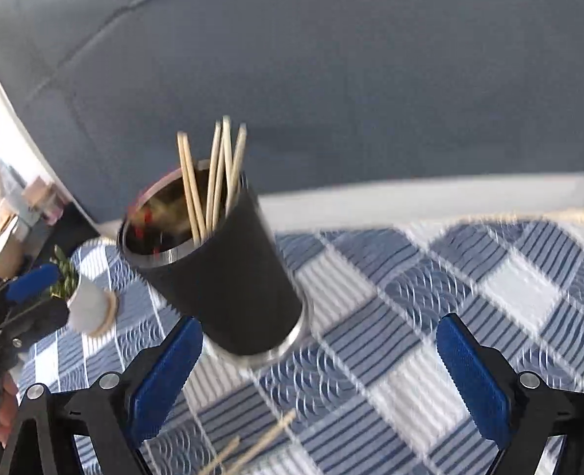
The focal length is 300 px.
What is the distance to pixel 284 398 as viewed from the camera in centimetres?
24.6

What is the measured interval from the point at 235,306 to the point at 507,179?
14.55 inches

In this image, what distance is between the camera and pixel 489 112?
26.4 centimetres

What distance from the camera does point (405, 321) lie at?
260 mm

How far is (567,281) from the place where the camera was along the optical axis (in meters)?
0.215

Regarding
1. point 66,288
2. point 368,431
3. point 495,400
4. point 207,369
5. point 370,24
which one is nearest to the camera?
point 495,400

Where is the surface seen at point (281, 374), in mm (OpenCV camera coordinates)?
(-12, 128, 262)

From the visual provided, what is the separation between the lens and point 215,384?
271 mm

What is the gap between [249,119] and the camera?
0.335m

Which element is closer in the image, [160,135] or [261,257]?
[261,257]

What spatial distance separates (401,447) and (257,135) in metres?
0.358

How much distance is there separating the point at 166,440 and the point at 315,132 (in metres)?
0.376

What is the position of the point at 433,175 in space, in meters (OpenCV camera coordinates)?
(0.179, -0.080, 0.351)

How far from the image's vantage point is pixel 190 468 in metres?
0.214

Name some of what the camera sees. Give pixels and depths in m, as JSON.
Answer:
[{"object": "checked cloth", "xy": [513, 301], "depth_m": 0.230}]

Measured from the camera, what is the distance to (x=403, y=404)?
0.211 meters

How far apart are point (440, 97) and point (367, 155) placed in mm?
115

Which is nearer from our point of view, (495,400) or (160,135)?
(495,400)
